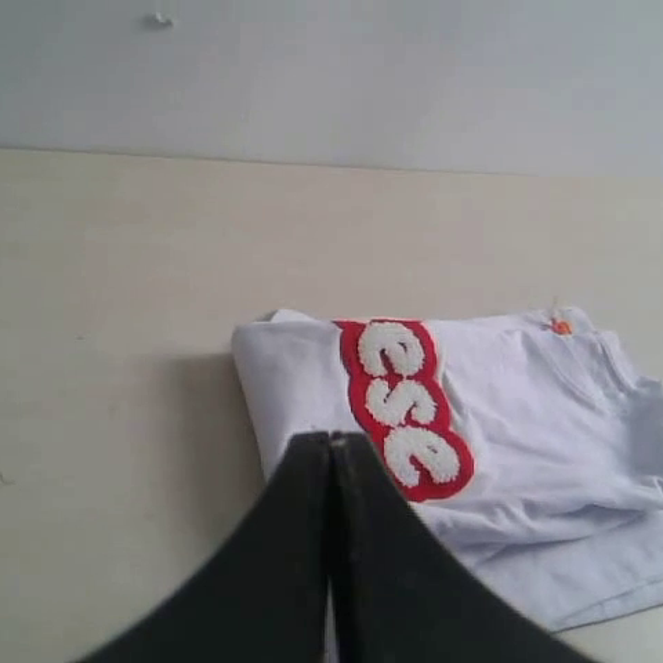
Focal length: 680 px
<question>From end to end, how long is the red logo seen at (388,355) (cm)?</question>
<answer>Probably 12 centimetres.</answer>
<question>At what distance from the camera does the red logo seen at (388,355) appear (cm)?</question>
<answer>Maybe 44 centimetres.</answer>
